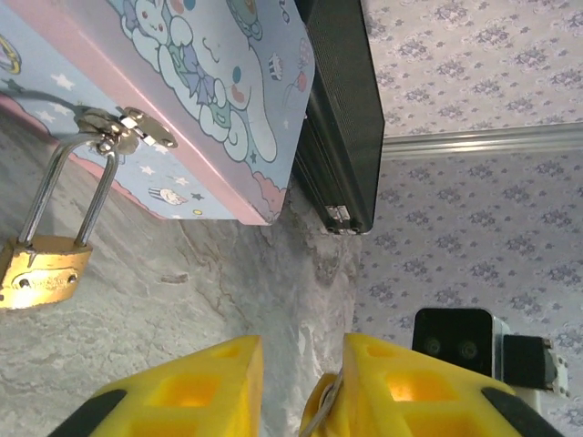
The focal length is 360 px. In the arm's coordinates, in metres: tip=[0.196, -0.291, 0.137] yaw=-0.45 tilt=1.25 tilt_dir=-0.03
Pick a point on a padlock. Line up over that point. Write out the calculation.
Padlock: at (41, 266)
Going straight down, the gripper lands at: (21, 308)
Offset right in the image ≈ 0.003 m
Offset up in the image ≈ 0.016 m
Image right, in the arm's axes = (cos(yaw), sin(yaw)) = (cos(-0.45), sin(-0.45)) = (0.900, -0.435)
Image up, in the arm's axes = (-sin(yaw), cos(yaw)) = (0.435, 0.900)
Move = offset right × image right + offset up × image up = 0.003 × (0.900, -0.435) + 0.016 × (0.435, 0.900) = (0.010, 0.013) m
Goal = tip + move = (0.196, -0.291) + (0.010, 0.013) = (0.206, -0.278) m
Distance to move = √(0.010² + 0.013²) = 0.016 m
Lined up before the move (within 0.02 m)? 0.016 < 0.02, so yes
